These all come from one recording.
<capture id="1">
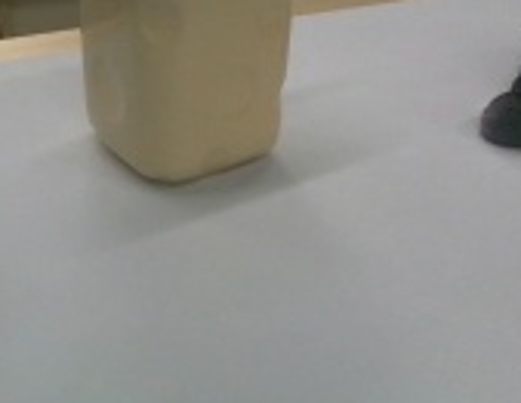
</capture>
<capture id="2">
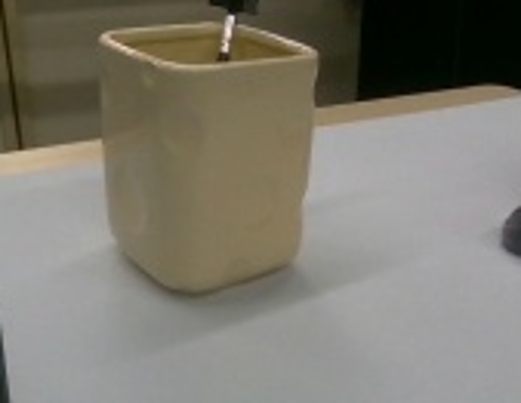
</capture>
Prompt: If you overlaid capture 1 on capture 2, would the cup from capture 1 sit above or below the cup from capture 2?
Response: Above.

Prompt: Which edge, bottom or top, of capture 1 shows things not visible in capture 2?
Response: Bottom.

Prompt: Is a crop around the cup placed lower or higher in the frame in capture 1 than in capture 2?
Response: Higher.

